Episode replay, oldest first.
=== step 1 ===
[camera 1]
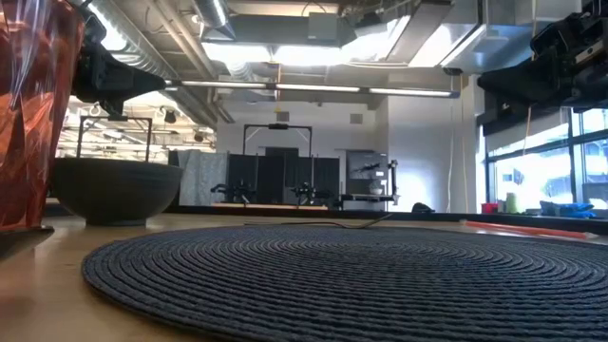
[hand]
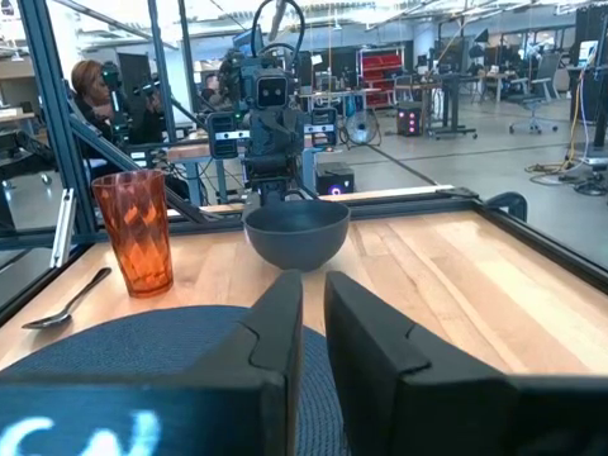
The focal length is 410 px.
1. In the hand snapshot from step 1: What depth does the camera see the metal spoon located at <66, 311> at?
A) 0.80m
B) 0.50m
B) 0.50m
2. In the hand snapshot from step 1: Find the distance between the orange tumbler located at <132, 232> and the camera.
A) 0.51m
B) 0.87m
A) 0.51m
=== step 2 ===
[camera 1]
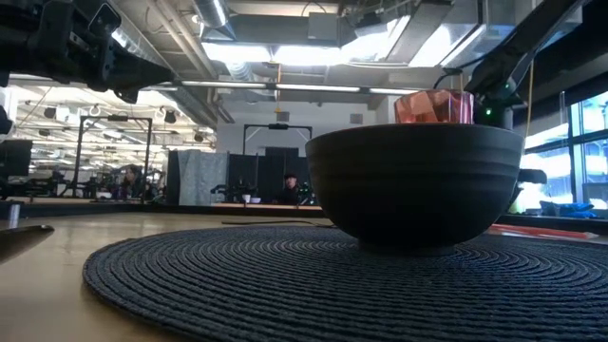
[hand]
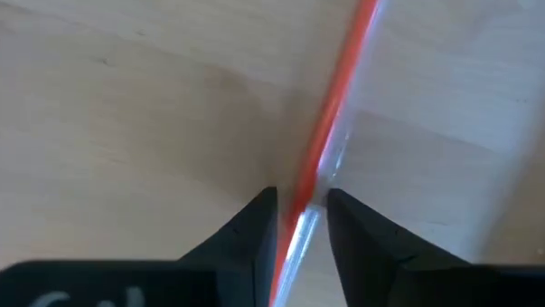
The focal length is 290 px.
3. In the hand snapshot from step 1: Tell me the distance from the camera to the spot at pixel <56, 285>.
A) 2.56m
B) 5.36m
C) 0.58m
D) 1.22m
C) 0.58m
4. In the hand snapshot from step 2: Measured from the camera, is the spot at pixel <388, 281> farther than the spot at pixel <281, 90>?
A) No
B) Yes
A) No
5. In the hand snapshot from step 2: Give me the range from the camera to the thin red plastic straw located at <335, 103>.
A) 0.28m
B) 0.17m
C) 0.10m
C) 0.10m
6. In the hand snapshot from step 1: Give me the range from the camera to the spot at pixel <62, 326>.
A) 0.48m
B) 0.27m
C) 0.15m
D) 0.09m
A) 0.48m
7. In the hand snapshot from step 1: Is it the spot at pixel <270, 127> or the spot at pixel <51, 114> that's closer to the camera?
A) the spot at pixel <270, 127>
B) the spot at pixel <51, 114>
A) the spot at pixel <270, 127>
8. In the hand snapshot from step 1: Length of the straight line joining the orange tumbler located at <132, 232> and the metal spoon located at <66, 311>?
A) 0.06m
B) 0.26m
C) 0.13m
C) 0.13m
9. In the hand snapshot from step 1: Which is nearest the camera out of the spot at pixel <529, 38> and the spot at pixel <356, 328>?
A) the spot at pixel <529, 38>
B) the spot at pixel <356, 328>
B) the spot at pixel <356, 328>
